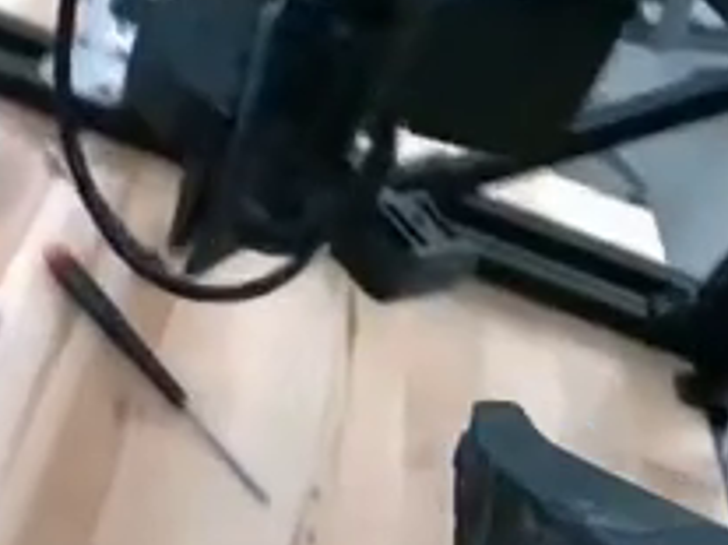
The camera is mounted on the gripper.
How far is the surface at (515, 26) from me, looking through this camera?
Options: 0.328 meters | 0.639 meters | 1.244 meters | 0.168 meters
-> 0.328 meters
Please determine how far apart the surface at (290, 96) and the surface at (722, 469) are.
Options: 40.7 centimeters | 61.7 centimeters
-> 40.7 centimeters
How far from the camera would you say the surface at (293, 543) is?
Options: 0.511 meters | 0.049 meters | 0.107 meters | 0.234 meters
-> 0.511 meters
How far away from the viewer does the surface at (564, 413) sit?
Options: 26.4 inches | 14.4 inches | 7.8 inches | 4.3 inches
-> 26.4 inches
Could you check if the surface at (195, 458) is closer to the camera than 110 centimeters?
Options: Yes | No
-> Yes
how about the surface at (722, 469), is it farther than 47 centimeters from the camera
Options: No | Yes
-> Yes
